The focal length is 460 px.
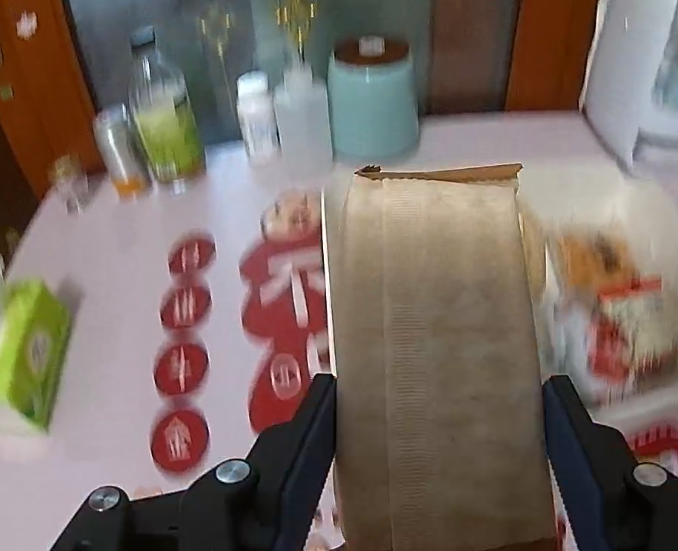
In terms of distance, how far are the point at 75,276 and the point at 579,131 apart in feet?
2.279

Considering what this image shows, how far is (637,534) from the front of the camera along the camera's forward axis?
5.4 cm

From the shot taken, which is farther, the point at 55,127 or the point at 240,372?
the point at 55,127

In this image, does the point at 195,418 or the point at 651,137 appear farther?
the point at 651,137

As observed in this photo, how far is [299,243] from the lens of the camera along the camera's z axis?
0.468 meters

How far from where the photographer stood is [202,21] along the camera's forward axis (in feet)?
1.675

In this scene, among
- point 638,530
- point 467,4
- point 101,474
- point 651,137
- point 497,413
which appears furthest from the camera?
point 467,4

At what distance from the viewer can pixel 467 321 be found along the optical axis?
11.1 cm

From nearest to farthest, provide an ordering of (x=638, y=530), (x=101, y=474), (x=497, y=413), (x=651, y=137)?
(x=638, y=530)
(x=497, y=413)
(x=101, y=474)
(x=651, y=137)

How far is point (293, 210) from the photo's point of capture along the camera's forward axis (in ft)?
1.650

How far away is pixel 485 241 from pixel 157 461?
32.7 centimetres

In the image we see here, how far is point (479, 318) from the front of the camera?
11.1 cm

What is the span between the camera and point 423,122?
59.9 cm

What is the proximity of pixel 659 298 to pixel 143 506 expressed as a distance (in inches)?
15.45

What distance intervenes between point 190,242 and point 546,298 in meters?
0.369

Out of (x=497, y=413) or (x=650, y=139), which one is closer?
(x=497, y=413)

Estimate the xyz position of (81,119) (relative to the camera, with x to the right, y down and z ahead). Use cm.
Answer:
(-37.7, -21.2, 54.7)

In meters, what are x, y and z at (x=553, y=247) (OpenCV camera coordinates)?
(0.195, -0.026, 0.384)

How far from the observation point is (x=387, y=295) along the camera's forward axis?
4.63 inches

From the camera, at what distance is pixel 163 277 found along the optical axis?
45.9cm

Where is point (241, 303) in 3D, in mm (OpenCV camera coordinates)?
(-93, 26, 426)

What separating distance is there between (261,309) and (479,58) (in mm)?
459

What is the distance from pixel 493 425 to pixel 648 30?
49.7 cm
